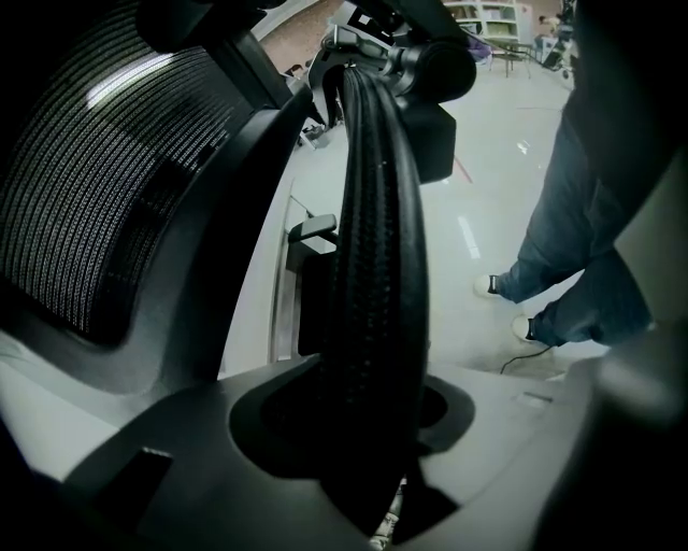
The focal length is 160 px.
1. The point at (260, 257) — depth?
About 64.7 centimeters.
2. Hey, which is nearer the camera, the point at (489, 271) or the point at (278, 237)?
The point at (278, 237).
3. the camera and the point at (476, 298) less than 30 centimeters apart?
No.
